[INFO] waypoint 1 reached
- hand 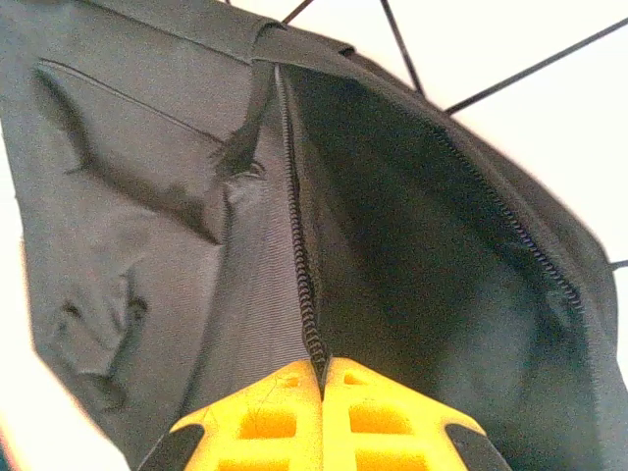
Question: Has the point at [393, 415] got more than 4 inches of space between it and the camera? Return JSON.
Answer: {"value": false}

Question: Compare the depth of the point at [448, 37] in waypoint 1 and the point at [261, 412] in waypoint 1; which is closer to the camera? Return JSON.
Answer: {"value": "point at [261, 412] in waypoint 1"}

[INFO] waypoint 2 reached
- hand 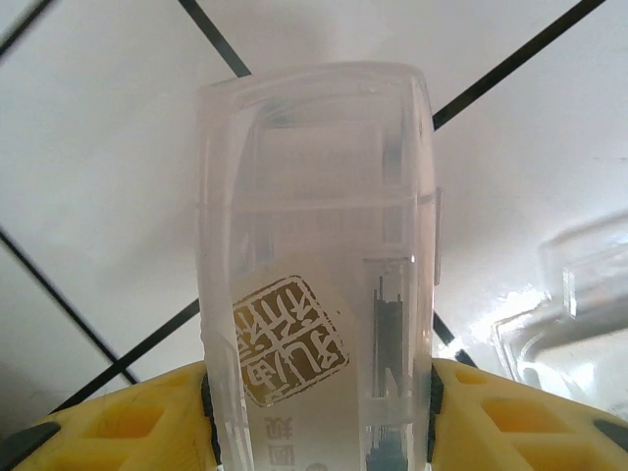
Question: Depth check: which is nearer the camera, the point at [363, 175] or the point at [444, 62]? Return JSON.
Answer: {"value": "point at [363, 175]"}

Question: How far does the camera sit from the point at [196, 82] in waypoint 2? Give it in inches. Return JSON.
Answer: {"value_in": 4.6}

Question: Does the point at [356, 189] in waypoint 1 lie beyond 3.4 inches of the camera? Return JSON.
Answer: {"value": true}

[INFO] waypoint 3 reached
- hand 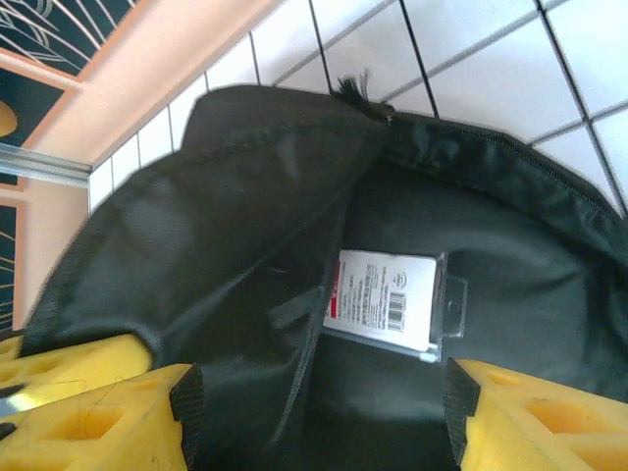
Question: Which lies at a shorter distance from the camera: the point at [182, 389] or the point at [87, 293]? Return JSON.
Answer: {"value": "point at [182, 389]"}

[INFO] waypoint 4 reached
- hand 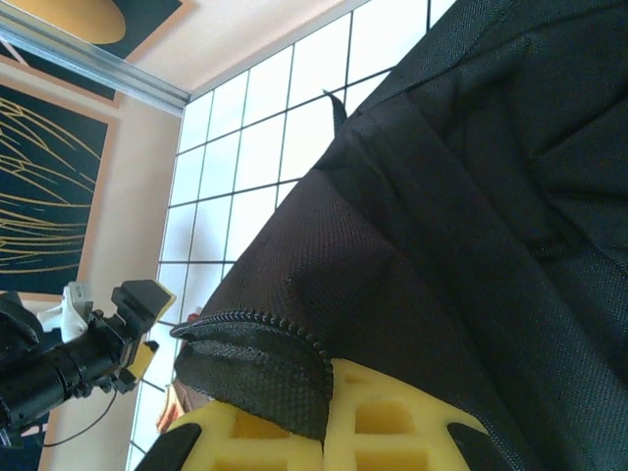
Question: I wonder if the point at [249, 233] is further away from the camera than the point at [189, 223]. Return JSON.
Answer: {"value": false}

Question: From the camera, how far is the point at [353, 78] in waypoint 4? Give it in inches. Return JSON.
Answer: {"value_in": 17.0}

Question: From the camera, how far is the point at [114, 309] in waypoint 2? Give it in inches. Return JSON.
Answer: {"value_in": 5.3}

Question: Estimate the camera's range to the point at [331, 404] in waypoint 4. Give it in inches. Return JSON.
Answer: {"value_in": 2.7}

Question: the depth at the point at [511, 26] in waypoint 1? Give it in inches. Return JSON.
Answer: {"value_in": 7.1}

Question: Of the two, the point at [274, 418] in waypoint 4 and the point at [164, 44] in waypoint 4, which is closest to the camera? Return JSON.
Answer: {"value": "point at [274, 418] in waypoint 4"}

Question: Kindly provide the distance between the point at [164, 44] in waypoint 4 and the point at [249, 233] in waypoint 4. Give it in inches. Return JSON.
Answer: {"value_in": 14.0}

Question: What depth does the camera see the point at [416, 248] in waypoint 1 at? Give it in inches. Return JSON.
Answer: {"value_in": 8.4}

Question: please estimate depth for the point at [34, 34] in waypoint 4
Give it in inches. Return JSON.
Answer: {"value_in": 23.4}

